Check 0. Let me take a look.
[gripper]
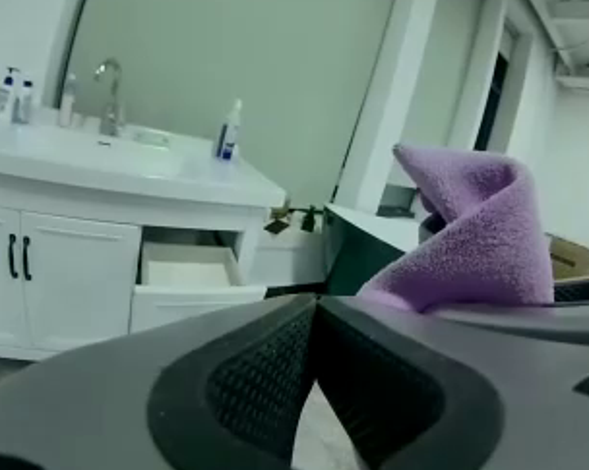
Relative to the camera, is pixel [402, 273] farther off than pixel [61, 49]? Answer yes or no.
no
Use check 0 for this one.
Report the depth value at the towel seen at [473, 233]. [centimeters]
approx. 10.0 centimetres
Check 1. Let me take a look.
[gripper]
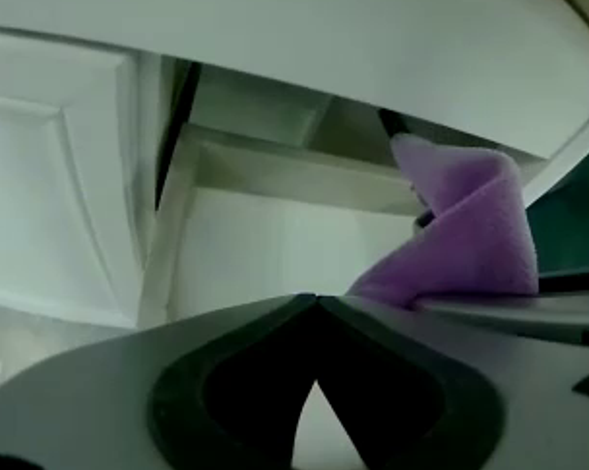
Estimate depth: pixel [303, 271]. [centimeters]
approx. 23.4 centimetres
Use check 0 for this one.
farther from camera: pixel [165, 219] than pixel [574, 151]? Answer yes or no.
no
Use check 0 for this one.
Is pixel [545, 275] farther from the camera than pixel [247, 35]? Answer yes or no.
no
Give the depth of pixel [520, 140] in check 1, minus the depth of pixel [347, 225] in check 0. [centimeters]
-105.6 centimetres
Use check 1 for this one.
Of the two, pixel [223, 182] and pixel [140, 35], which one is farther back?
pixel [223, 182]
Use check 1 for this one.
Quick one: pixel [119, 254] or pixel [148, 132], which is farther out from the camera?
pixel [119, 254]
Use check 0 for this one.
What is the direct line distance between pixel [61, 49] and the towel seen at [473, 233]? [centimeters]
approx. 132.0 centimetres
